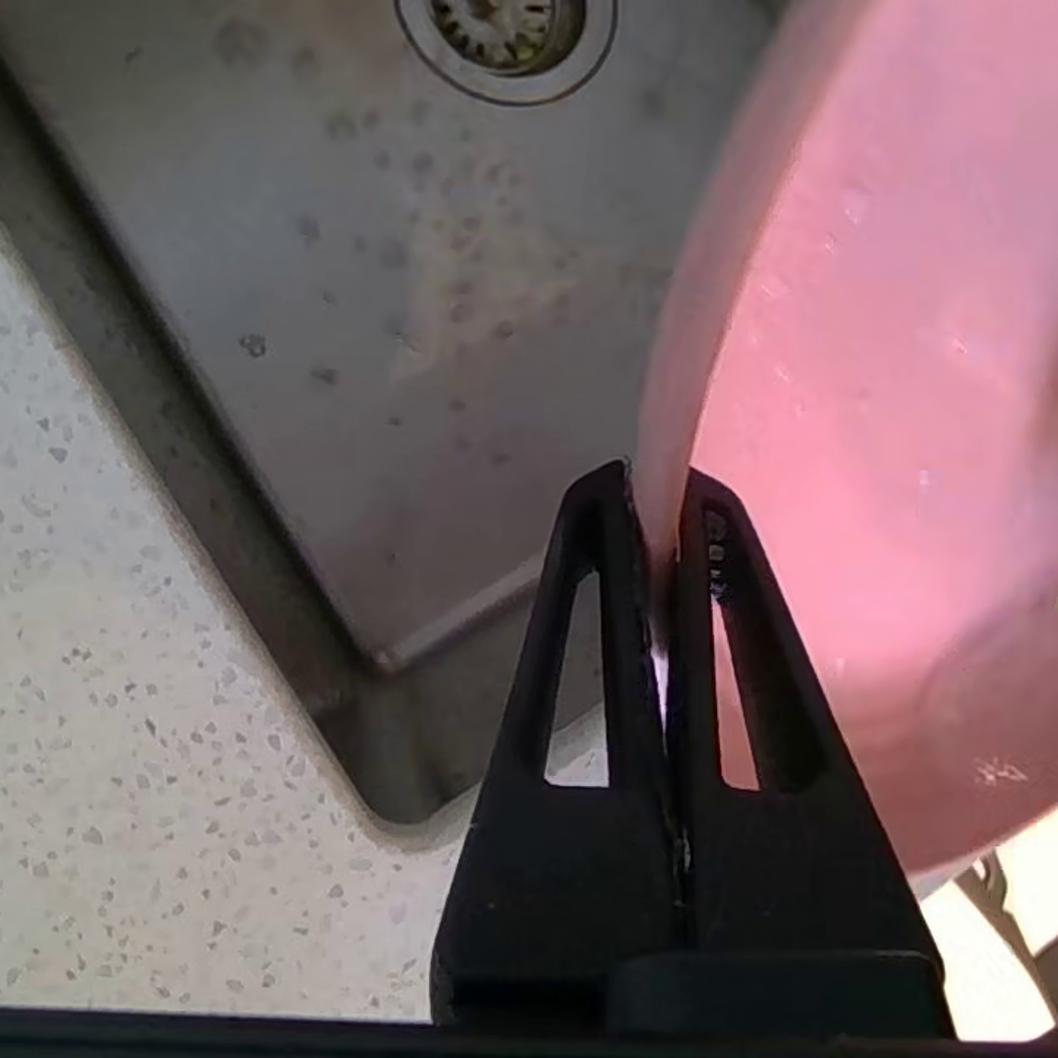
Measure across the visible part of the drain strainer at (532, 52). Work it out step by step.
True size ≈ 10.3 cm
Endpoints: (418, 52), (606, 52)
Size in the image = 606 - 418 = 188 px
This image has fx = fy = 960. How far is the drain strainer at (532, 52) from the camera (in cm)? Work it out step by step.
Depth = focal length * true size / size in the image = 960 * 10.3 / 188 = 52.6 cm
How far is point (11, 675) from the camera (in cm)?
23.4
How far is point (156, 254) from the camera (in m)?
0.453
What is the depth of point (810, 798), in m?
0.081
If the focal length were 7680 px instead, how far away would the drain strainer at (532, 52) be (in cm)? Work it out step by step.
Depth = focal length * true size / size in the image = 7680 * 10.3 / 188 = 420.8 cm
